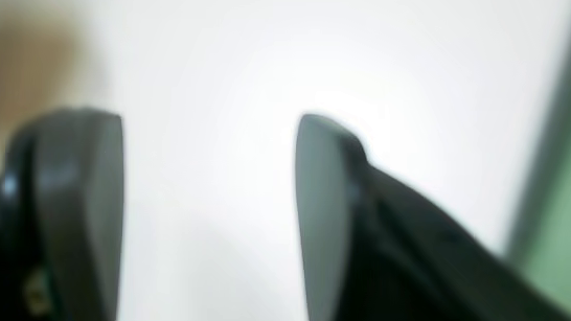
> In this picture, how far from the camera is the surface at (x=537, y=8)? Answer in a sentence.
It's 20.0 cm away.
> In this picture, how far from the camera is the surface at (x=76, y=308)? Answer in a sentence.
It's 8.2 cm away.
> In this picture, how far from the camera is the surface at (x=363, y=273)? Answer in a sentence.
It's 9.0 cm away.
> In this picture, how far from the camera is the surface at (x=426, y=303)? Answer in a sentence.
It's 7.6 cm away.
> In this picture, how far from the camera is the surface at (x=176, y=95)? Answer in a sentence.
It's 15.3 cm away.
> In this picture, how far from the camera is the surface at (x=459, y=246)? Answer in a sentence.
It's 8.1 cm away.
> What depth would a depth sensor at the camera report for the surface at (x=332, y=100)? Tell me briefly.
About 17.5 cm from the camera.
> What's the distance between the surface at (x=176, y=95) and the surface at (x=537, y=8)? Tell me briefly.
roughly 12.3 cm
